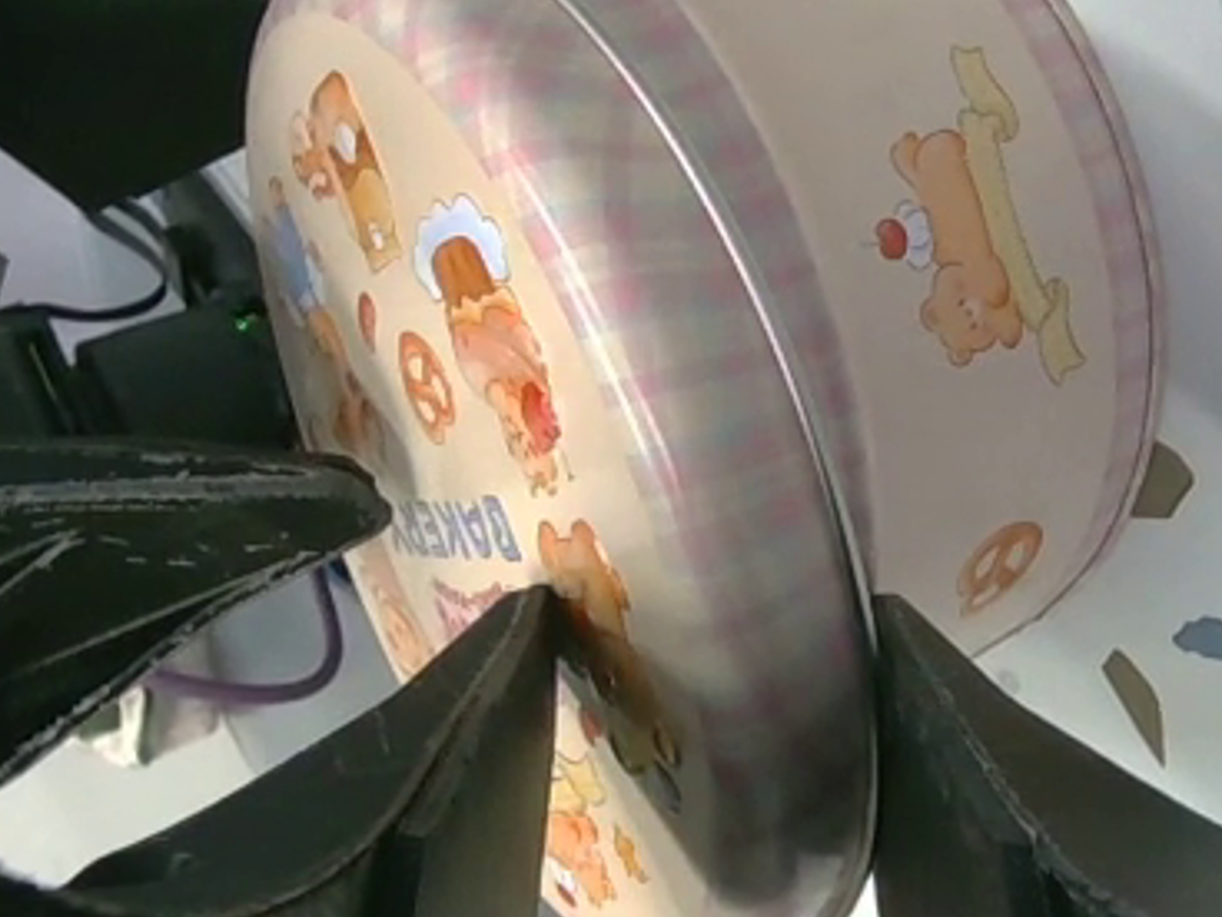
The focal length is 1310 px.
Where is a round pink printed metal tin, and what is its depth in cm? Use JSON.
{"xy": [705, 244], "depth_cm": 11.9}
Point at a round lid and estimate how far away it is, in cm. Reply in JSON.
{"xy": [513, 313], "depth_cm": 12.6}
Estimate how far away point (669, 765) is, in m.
0.132
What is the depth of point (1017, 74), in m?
0.146
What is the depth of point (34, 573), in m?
0.162
